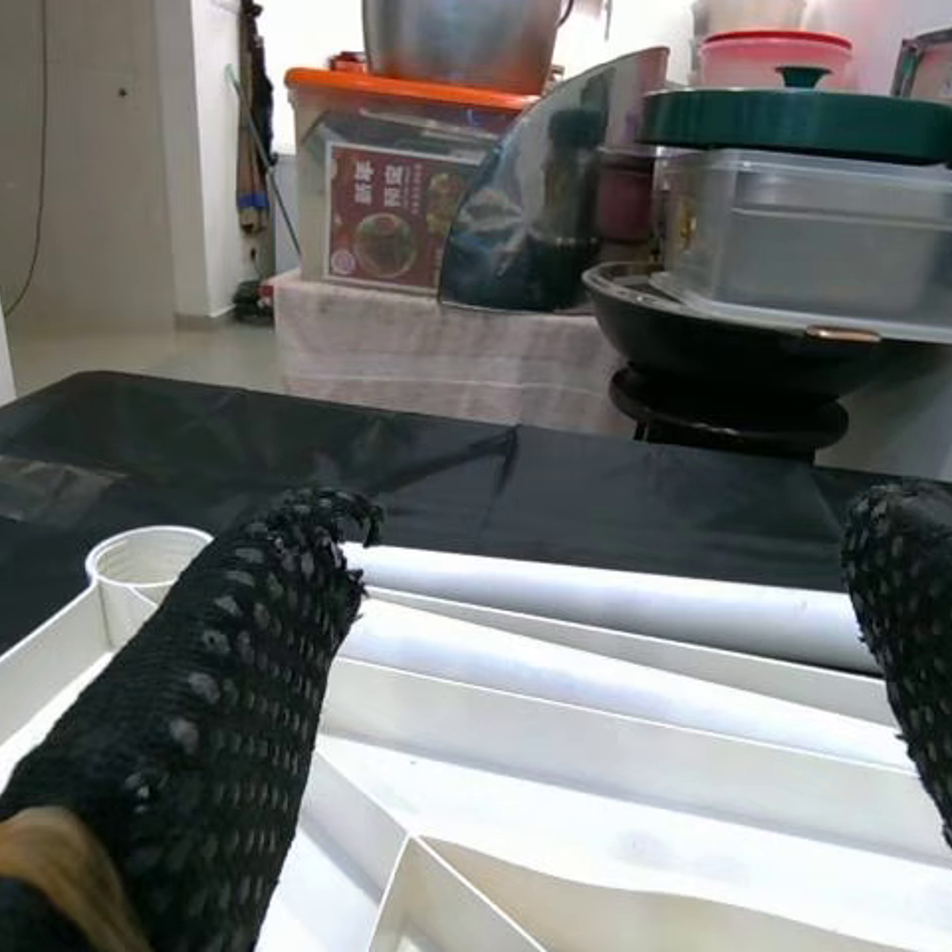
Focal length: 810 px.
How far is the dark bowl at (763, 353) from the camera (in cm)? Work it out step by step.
Real size ≈ 28.5 cm
Opposite edges: (594, 302), (862, 384)
Apparent size = sqrt((862 - 594)^2 + (384 - 302)^2) = 280 px
Distance = focal length * real size / apparent size = 810 * 28.5 / 280 = 82.4 cm
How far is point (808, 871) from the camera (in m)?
0.260
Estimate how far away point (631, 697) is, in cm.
29.5
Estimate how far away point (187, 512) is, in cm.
45.4
